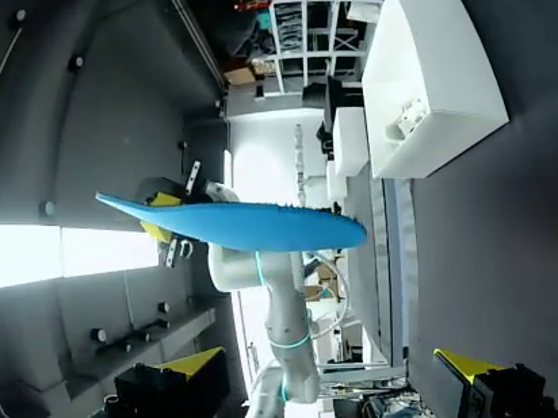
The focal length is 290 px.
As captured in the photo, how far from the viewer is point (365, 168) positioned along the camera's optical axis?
59.05 inches

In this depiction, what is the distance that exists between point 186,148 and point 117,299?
10.235 feet

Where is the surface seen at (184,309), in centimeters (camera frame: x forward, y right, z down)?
(455.0, -169.1, 166.1)

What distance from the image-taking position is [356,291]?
6.513 feet

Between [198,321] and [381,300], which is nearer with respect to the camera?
[381,300]

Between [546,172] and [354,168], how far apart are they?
53.56 inches

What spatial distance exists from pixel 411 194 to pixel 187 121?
526.2 centimetres

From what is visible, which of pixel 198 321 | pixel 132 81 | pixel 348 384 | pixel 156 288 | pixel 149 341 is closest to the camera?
pixel 348 384

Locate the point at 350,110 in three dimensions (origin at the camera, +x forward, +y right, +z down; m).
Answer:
(1.426, 0.358, -0.537)

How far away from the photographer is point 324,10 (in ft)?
10.786

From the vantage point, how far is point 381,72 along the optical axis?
0.648 meters

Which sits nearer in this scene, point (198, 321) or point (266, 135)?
point (198, 321)

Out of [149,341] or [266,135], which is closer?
[149,341]

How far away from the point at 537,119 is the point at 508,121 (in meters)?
0.065

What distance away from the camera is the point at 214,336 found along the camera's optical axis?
4.736 m

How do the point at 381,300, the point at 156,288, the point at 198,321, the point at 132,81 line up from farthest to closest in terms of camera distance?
the point at 198,321 → the point at 156,288 → the point at 132,81 → the point at 381,300

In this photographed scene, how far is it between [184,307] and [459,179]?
4869 mm

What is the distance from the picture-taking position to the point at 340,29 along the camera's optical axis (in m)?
3.598

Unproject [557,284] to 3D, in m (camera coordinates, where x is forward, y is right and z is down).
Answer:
(0.213, 0.337, 0.080)

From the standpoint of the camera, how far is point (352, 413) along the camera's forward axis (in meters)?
1.810

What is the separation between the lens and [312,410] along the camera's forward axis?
4.222m

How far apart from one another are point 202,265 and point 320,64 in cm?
404.1

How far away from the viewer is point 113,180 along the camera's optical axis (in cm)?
304.8
